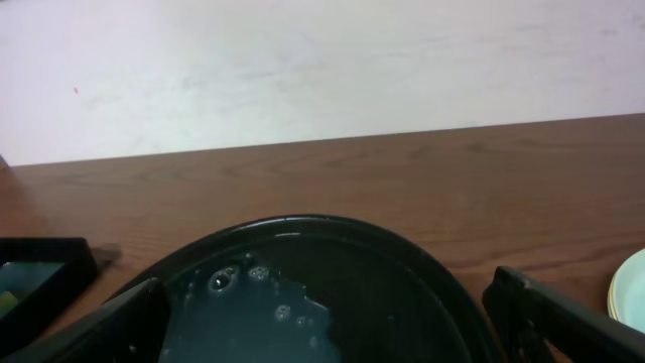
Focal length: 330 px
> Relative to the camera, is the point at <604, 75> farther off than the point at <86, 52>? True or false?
false
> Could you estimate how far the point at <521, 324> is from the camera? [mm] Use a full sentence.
The point at <521, 324> is at a depth of 81mm.
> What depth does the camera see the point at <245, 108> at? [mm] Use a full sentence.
From the viewpoint of this photo, the point at <245, 108> is 634mm away.
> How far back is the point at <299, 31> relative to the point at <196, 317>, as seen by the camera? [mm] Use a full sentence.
The range offset of the point at <299, 31> beyond the point at <196, 317> is 235mm.
